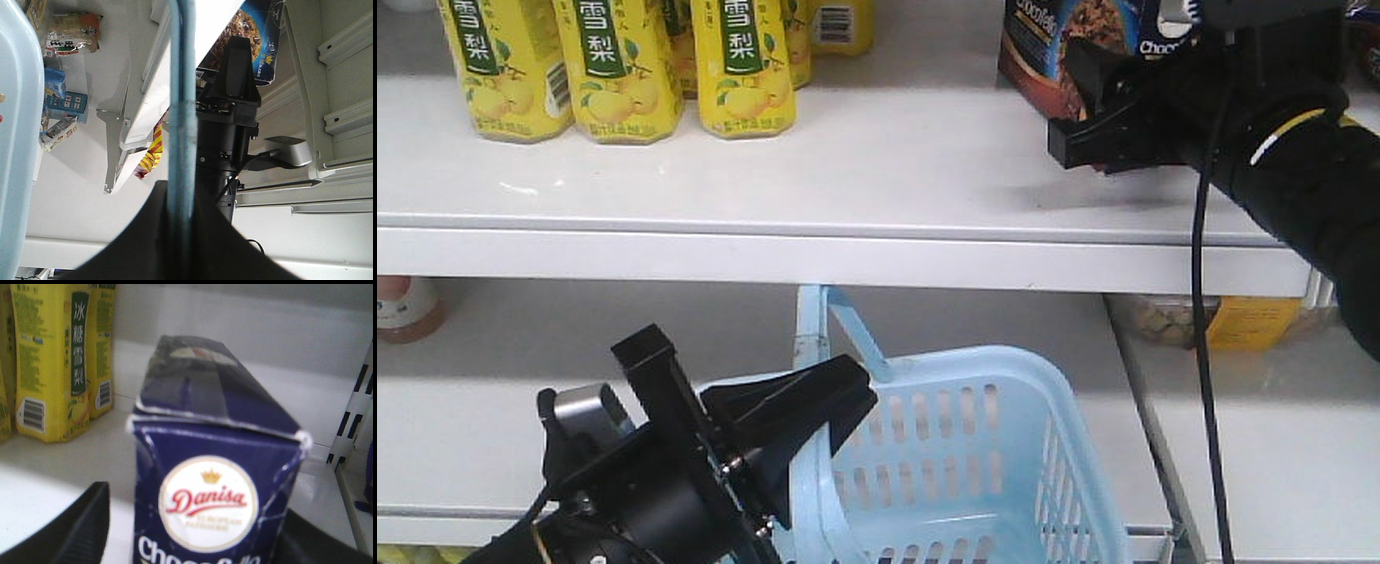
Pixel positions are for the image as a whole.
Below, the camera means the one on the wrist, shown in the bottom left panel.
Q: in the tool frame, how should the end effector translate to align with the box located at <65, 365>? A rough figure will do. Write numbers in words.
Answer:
Ninety-four millimetres left / twenty millimetres up.
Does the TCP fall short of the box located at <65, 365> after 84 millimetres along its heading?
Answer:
Yes.
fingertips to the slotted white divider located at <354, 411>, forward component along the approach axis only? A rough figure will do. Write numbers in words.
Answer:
One hundred ninety-nine millimetres.
